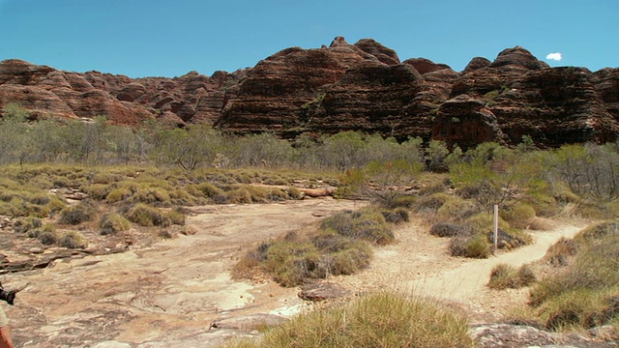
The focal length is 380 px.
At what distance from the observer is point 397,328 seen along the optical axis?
131 inches

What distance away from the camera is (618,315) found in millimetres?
4031

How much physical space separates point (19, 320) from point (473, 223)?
10653 millimetres

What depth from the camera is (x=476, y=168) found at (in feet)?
47.6

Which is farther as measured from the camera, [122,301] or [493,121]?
[493,121]

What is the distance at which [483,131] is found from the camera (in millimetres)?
45219

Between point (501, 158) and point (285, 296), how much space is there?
30.5 m

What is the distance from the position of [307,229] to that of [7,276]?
7.74 metres

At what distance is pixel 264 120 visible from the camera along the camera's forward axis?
233ft

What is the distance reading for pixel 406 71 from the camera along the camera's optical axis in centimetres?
6450

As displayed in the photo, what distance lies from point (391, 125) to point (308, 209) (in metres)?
42.4

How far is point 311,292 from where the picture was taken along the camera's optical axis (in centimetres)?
655

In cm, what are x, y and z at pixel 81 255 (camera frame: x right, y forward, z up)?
(-554, 920, -199)

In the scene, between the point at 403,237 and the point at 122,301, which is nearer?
the point at 122,301

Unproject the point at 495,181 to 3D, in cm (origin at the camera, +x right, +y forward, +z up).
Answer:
(667, 1355, -26)

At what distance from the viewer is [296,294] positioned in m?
6.71

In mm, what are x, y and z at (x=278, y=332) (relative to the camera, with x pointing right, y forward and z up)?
(-302, 3629, -1517)

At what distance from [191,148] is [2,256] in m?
24.6

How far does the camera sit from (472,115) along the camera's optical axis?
4622 cm

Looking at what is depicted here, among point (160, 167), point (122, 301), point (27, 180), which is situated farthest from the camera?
point (160, 167)

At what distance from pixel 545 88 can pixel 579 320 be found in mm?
54160

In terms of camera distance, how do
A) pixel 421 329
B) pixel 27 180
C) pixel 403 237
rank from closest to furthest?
pixel 421 329
pixel 403 237
pixel 27 180

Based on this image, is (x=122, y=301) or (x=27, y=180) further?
(x=27, y=180)
